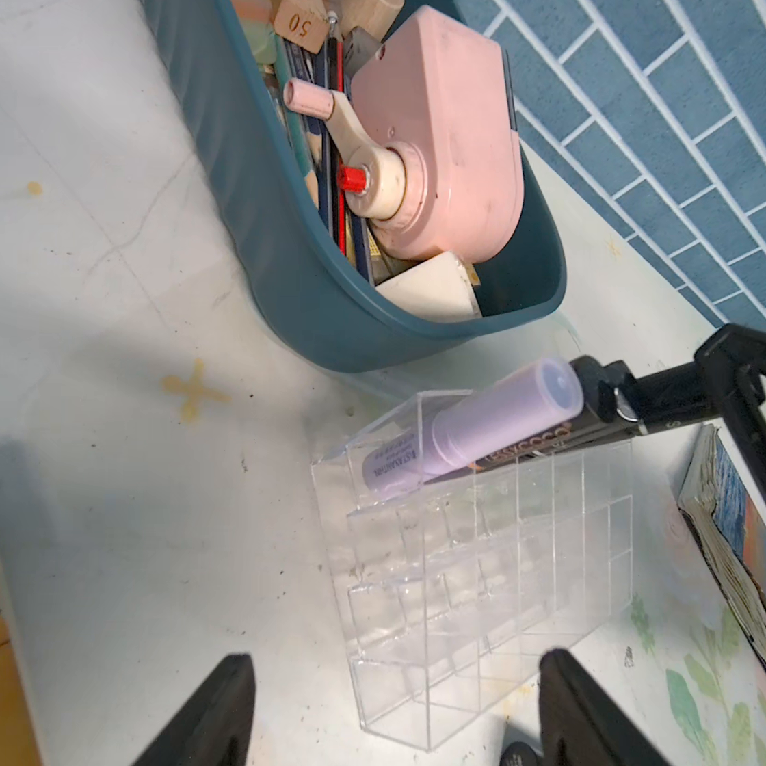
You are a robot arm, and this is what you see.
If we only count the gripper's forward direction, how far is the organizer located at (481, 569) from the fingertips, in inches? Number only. 4.0
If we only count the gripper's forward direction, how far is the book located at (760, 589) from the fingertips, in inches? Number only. 7.8
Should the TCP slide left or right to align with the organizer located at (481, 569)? right
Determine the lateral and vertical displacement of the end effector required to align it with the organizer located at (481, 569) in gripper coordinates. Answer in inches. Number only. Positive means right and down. [1.6, 3.2]
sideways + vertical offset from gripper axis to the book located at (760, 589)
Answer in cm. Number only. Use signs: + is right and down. [28.9, 20.2]
